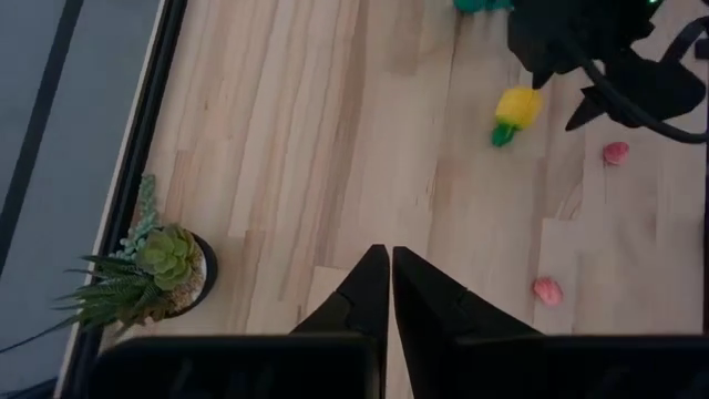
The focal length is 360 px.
The camera sees the small potted green plant at [167, 266] at a depth of 0.381 m.
The camera sees pixel [70, 39] at a depth of 1.476 m.
The camera sees pixel [205, 80] at a depth of 0.497 m.
The camera sees pixel [14, 174] at a depth of 1.394 m.
The camera sees pixel [372, 64] at a depth of 0.491 m.
The camera sees pixel [475, 246] at a depth of 0.449 m.
Looking through the camera, pixel [609, 144] is about 0.456 m away.
